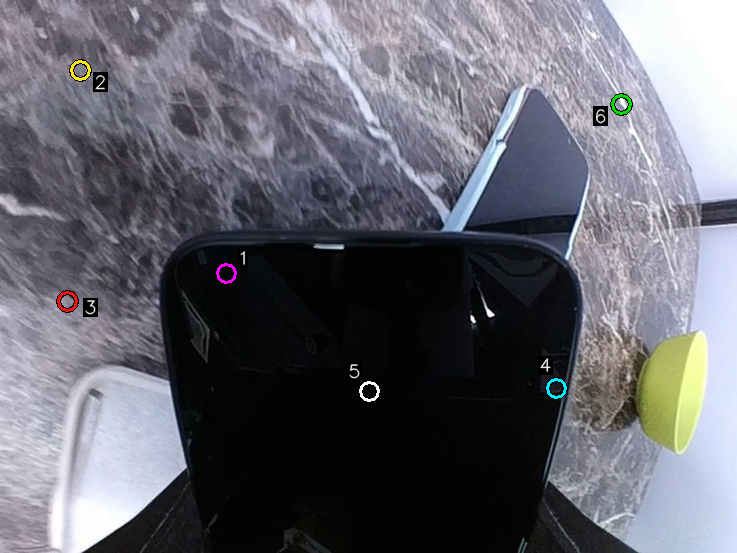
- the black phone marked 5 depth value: 0.064 m.
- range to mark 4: 0.061 m.
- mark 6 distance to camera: 0.286 m.
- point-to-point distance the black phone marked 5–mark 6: 0.375 m.
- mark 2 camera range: 0.098 m.
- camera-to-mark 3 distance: 0.099 m.
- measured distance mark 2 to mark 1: 0.107 m.
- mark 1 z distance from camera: 0.061 m.
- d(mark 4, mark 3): 0.131 m.
